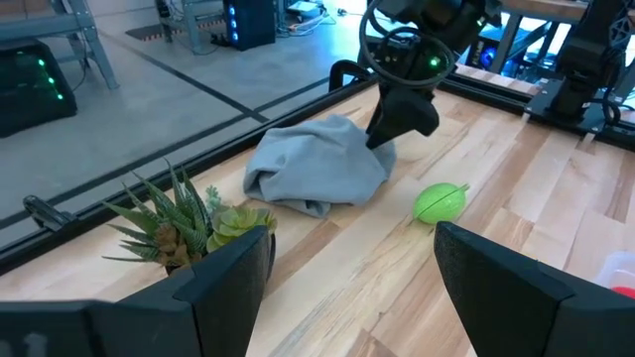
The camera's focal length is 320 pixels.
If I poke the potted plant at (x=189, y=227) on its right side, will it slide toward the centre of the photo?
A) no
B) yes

A)

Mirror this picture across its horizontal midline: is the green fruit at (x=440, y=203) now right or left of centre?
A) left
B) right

B)

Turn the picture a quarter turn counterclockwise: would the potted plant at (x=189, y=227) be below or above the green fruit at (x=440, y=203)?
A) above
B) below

B)

